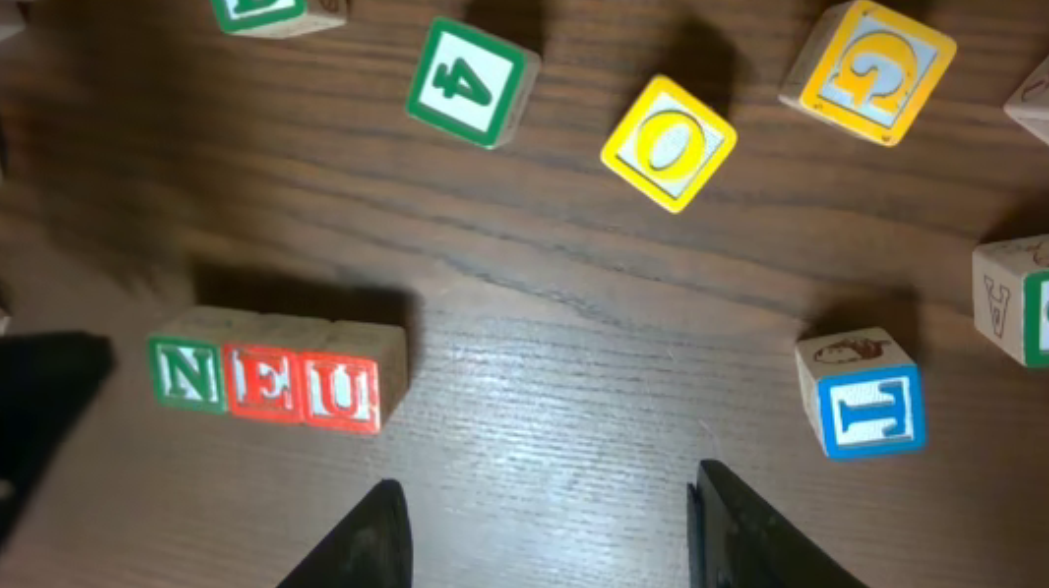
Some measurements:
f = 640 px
If this shot were printed on clear film and looked at from the back, would the green-R wooden cube at (475, 69) appear on the right or left of the yellow block at (672, 142)?
Right.
If the robot clears objects from right to left in the image, which does it pick first, the yellow block at (672, 142) or the green-R wooden cube at (475, 69)?
The yellow block.
